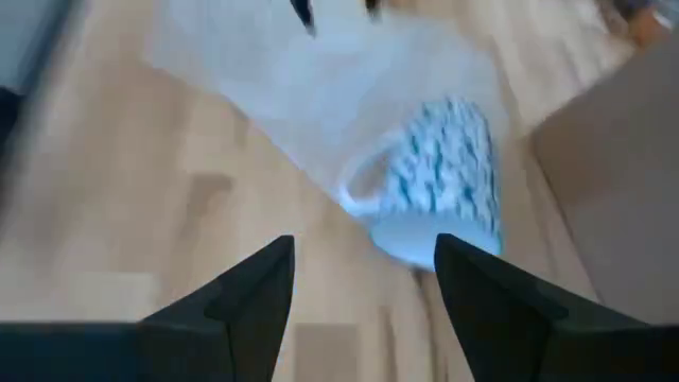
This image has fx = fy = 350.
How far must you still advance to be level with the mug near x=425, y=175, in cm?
10.8 cm
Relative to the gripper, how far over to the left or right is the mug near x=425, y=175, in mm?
right 42 mm
